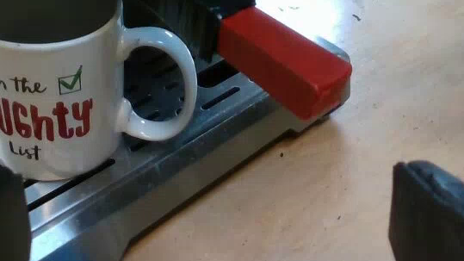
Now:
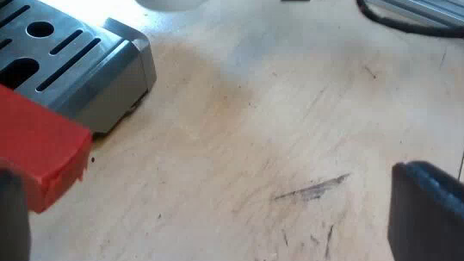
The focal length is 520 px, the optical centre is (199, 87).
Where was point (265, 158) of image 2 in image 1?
hidden
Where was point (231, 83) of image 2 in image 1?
[423, 116]
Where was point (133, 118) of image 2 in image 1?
[321, 128]
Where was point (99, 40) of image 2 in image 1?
hidden
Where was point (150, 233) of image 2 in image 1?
[328, 229]
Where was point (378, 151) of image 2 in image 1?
out of view
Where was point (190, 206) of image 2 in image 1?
[370, 216]
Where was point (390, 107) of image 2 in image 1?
out of view
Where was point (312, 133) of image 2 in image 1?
out of view
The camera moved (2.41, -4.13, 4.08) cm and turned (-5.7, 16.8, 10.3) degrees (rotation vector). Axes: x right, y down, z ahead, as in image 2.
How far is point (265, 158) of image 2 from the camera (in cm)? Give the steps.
In image 1: hidden, so can't triangulate
Estimated depth: about 39.3 cm
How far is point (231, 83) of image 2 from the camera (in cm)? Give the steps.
In image 1: (423, 116)
Lens distortion: small
With the camera's turn undone = (423, 116) rotated by (5.7, -16.8, -10.3) degrees = (256, 39)
Parallax in y = 39 - 83 = -44 px
Pixels from centre = 39 - 87 = -48 px
Depth = (focal length * move down - pixels from centre * move ahead) / parallax = (520 * (-4.13) - (-48) * 4.08) / (-44) = (-2147.6 - (-195.84)) / (-44) = -1951.76 / (-44) = 44.4 cm
